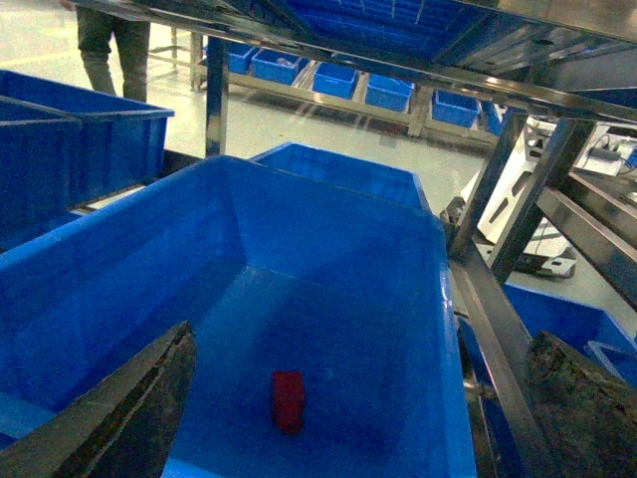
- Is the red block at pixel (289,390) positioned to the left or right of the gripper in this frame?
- The red block at pixel (289,390) lies to the gripper's left.
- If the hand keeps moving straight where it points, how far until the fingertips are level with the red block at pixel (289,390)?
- The forward offset of the red block at pixel (289,390) from the gripper's fingertips along the gripper's axis is 19.4 cm.
